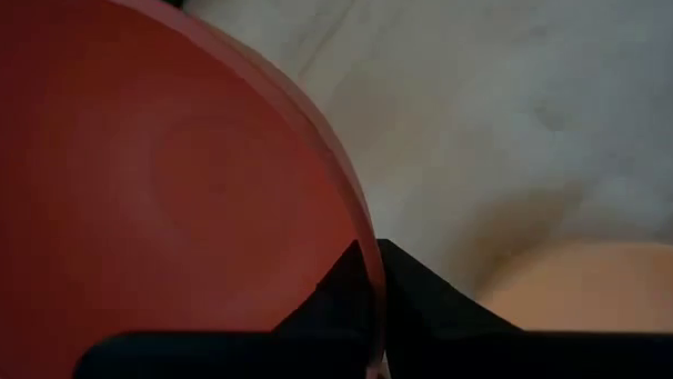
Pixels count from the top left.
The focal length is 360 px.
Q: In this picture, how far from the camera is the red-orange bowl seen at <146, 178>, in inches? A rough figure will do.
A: 5 in.
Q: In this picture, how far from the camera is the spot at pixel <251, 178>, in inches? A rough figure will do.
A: 5 in.
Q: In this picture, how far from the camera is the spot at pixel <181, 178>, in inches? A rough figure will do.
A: 5 in.
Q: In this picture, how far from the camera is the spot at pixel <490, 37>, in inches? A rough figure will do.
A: 8 in.
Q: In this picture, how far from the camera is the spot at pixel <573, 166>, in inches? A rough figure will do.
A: 9 in.
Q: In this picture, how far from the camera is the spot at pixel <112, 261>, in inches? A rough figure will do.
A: 5 in.
